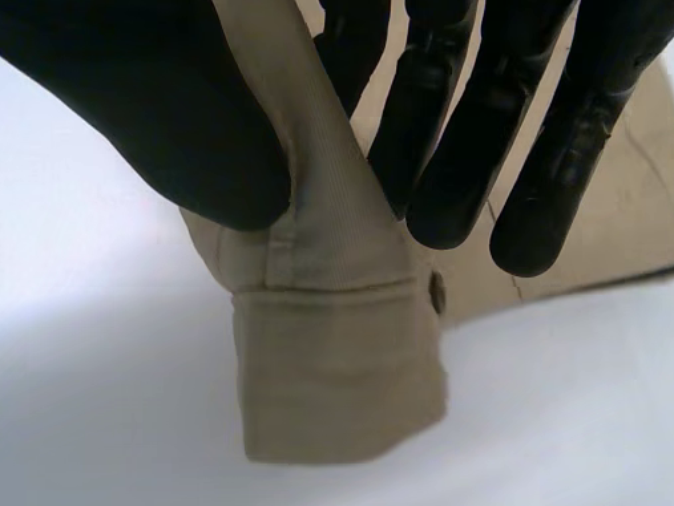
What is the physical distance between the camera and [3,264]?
0.225 m

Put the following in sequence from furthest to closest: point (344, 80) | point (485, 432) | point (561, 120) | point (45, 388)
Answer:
point (485, 432)
point (45, 388)
point (344, 80)
point (561, 120)

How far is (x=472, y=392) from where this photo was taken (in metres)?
0.267

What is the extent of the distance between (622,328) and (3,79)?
0.358 metres

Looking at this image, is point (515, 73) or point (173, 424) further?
point (173, 424)

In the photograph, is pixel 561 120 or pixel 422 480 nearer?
pixel 561 120

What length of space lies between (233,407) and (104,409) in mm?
53

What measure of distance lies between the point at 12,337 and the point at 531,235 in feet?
0.682

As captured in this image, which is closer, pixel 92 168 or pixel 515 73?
pixel 515 73

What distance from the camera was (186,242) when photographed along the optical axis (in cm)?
24.9

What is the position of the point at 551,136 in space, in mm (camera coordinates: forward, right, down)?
(113, 47, -26)

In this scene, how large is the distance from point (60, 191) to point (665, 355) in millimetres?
351

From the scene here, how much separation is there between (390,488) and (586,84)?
7.89 inches

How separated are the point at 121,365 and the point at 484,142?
0.592ft

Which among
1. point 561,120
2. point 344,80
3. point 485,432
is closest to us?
point 561,120

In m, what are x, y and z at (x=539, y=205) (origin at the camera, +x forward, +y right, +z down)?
(0.113, 0.045, -0.011)

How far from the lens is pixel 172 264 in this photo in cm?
24.4

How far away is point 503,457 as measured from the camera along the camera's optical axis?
0.261 m

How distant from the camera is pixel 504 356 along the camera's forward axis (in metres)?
0.280

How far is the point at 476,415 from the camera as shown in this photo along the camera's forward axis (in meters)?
0.264

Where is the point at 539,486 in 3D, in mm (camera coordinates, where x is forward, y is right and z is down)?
(263, 105, 121)

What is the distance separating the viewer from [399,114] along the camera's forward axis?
140 millimetres

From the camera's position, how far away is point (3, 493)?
205mm
